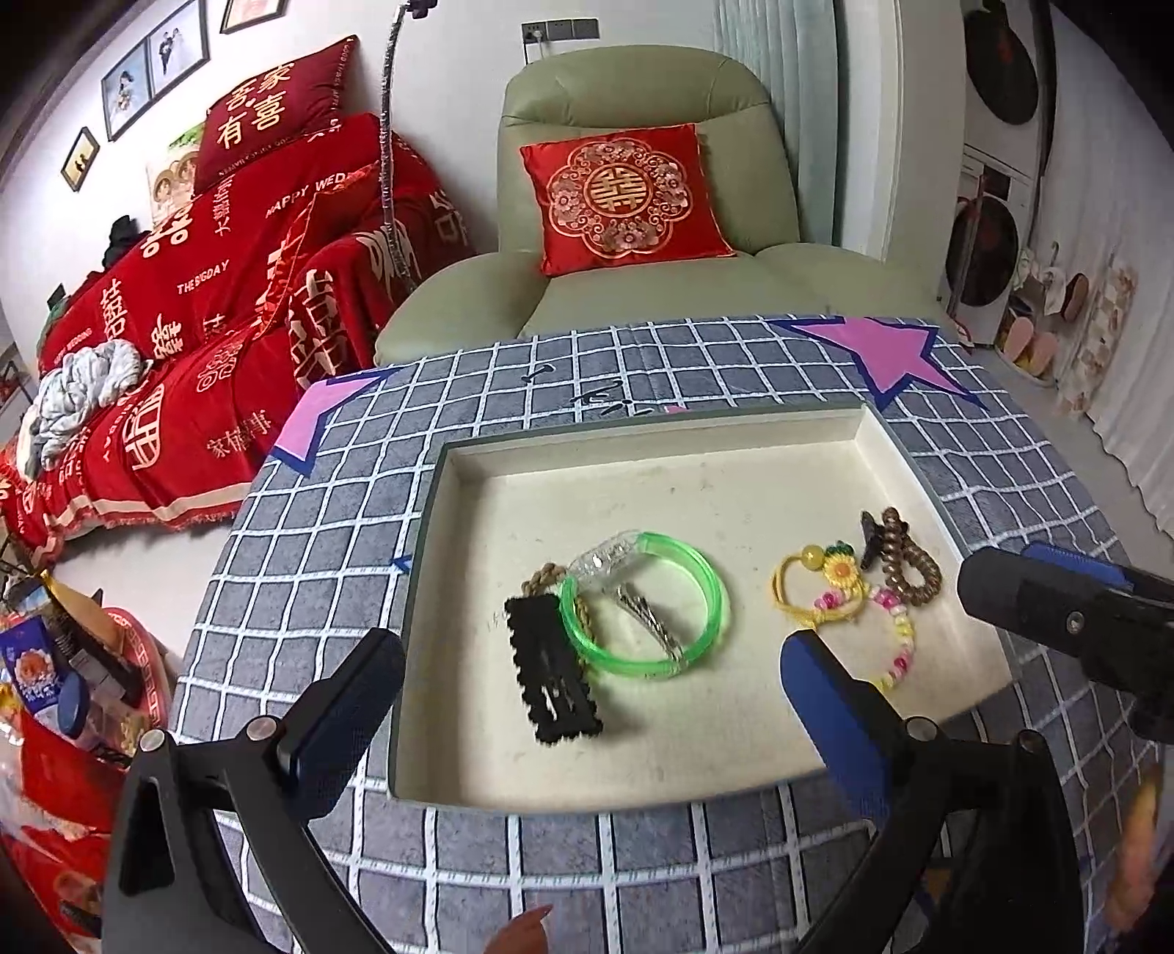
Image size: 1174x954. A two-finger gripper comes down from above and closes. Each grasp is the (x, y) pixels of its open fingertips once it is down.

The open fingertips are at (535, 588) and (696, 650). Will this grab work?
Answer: No

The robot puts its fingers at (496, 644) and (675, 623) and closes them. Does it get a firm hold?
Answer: Yes

